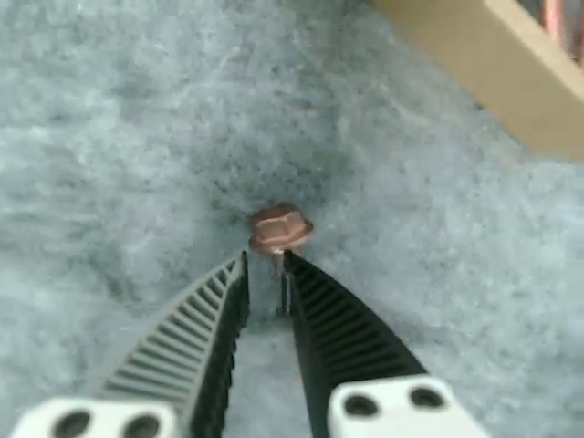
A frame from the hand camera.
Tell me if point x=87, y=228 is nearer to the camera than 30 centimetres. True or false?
True
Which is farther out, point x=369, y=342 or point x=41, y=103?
Point x=41, y=103
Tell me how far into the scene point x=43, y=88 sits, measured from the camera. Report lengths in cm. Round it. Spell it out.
Thirteen centimetres
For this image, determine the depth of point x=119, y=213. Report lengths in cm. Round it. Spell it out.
Fourteen centimetres
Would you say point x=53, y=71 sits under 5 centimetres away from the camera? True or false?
False
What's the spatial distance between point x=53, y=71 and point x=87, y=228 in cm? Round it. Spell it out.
Five centimetres
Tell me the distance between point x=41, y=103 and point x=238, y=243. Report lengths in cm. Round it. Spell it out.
Eight centimetres
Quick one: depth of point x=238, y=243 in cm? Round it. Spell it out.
Fifteen centimetres
